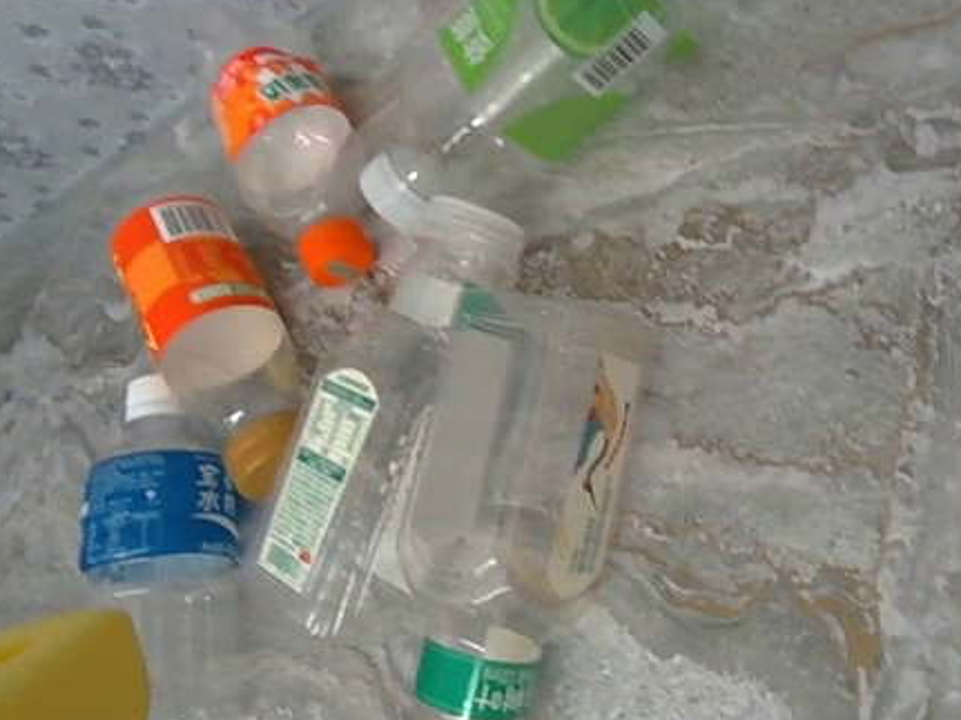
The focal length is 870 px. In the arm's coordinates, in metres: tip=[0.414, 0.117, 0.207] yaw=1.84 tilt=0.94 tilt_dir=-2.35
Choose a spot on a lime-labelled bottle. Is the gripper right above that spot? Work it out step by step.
Lime-labelled bottle: at (560, 25)
Where the gripper would land: (951, 622)
Offset right in the image ≈ -0.084 m
Offset up in the image ≈ 0.195 m
Image right, in the arm's axes = (cos(yaw), sin(yaw)) = (cos(1.84), sin(1.84)) = (-0.266, 0.964)
Image up, in the arm's axes = (-sin(yaw), cos(yaw)) = (-0.964, -0.266)
Move = offset right · image right + offset up · image up = -0.084 · (-0.266, 0.964) + 0.195 · (-0.964, -0.266) = (-0.166, -0.133) m
Target = tip + move = (0.414, 0.117) + (-0.166, -0.133) = (0.248, -0.016) m
Distance to move = √((-0.166)² + (-0.133)²) = 0.213 m
Lined up (within 0.02 m)? 0.213 ≥ 0.02, so no
